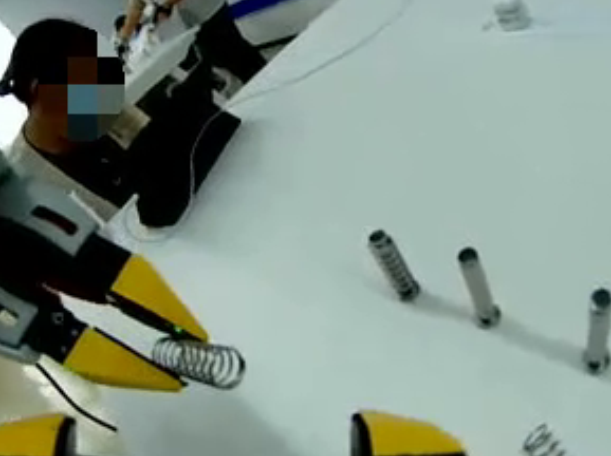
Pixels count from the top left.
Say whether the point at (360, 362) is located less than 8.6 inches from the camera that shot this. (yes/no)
No
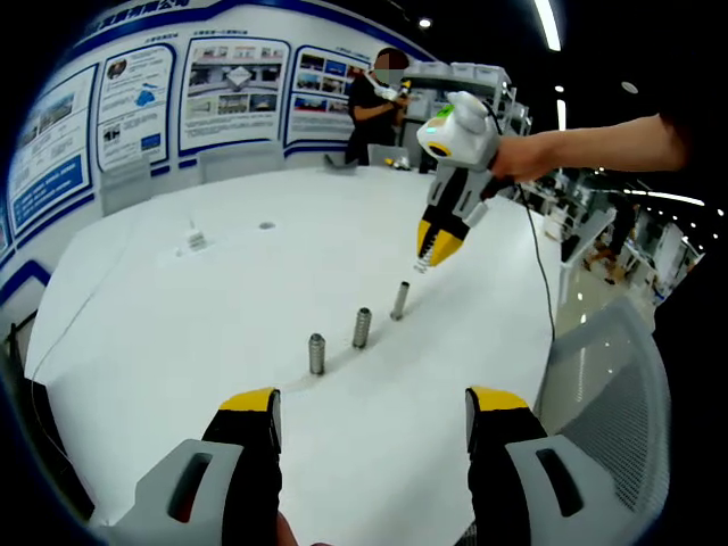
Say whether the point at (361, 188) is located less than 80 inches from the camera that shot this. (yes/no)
Yes
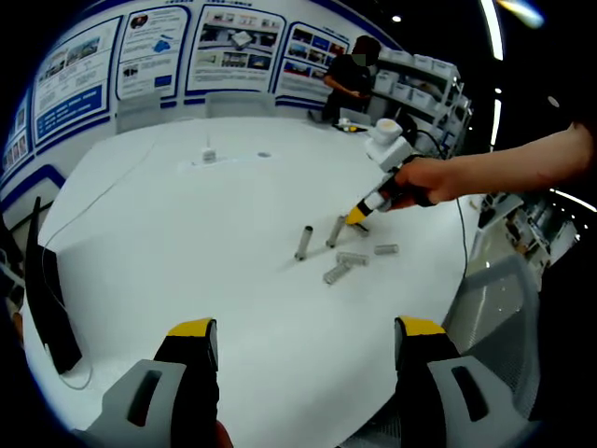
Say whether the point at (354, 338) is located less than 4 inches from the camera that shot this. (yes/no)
No
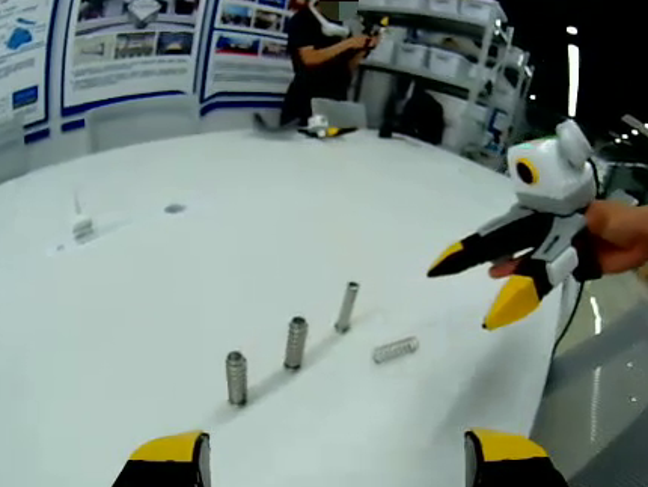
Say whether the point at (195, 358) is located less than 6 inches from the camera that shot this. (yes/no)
No
